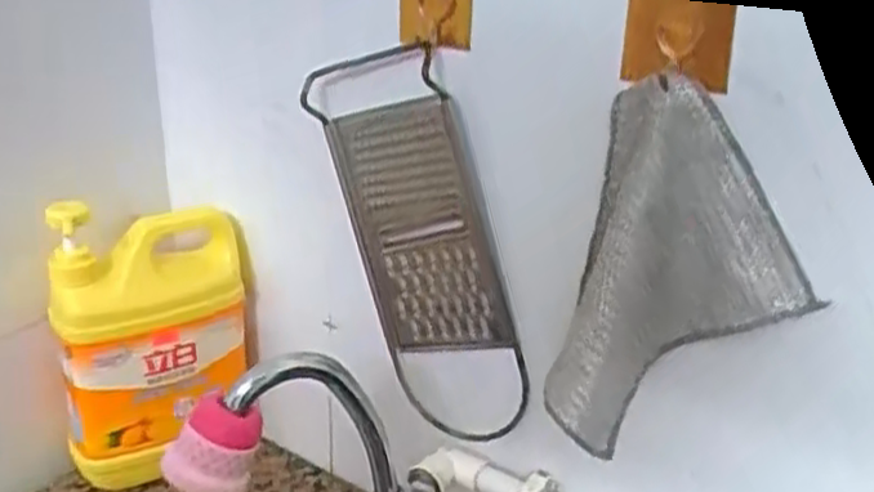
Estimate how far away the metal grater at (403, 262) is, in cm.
61.7
